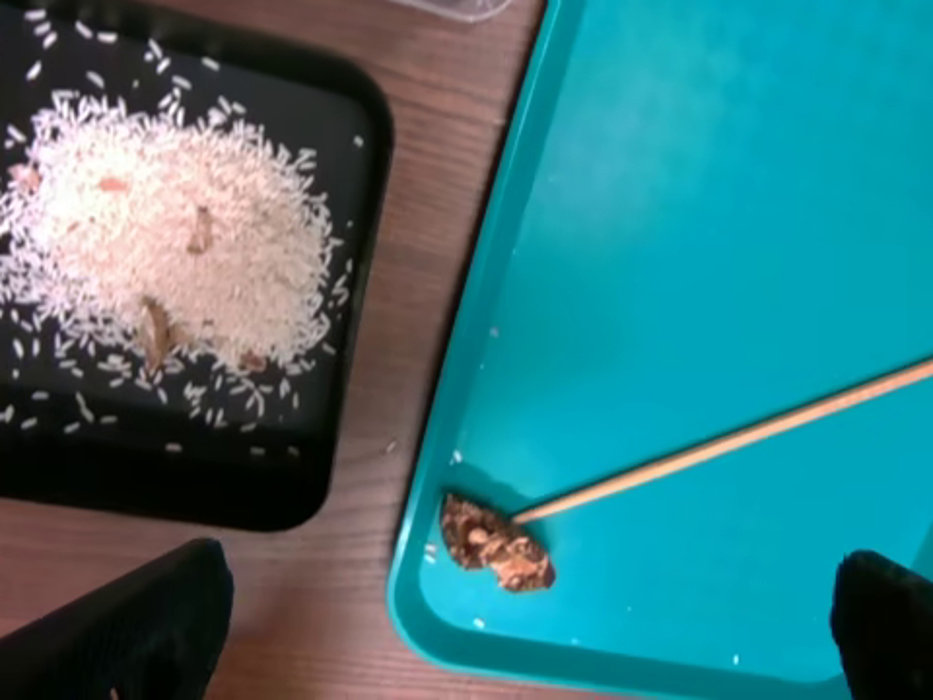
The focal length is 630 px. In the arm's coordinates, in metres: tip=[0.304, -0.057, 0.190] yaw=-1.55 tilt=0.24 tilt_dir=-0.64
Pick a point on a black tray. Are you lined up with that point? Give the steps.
Black tray: pixel (107, 467)
Going straight down, the gripper lands at: (467, 318)
Offset right in the picture ≈ -0.156 m
Offset up in the picture ≈ -0.065 m
Picture right, in the arm's axes = (cos(yaw), sin(yaw)) = (cos(-1.55), sin(-1.55)) = (0.021, -1.000)
Picture up, in the arm's axes = (-sin(yaw), cos(yaw)) = (1.000, 0.021)
Move = offset right × picture right + offset up × picture up = -0.156 × (0.021, -1.000) + (-0.065) × (1.000, 0.021) = (-0.068, 0.155) m
Target = tip + move = (0.304, -0.057) + (-0.068, 0.155) = (0.236, 0.098) m
Distance to move = √((-0.068)² + 0.155²) = 0.169 m
Lined up (within 0.02 m)? 0.169 ≥ 0.02, so no
